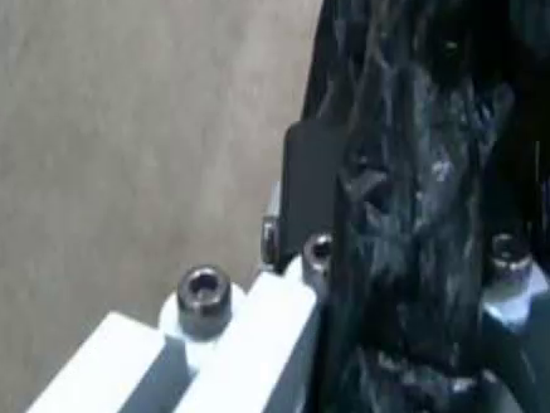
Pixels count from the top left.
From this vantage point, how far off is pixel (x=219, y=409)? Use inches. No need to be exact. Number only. 3
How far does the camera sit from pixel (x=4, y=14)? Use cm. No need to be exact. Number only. 58
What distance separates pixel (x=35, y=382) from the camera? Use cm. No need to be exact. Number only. 47
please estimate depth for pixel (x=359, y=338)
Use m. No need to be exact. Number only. 0.09
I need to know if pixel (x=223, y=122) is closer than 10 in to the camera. no
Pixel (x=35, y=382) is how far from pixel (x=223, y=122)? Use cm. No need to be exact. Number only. 23
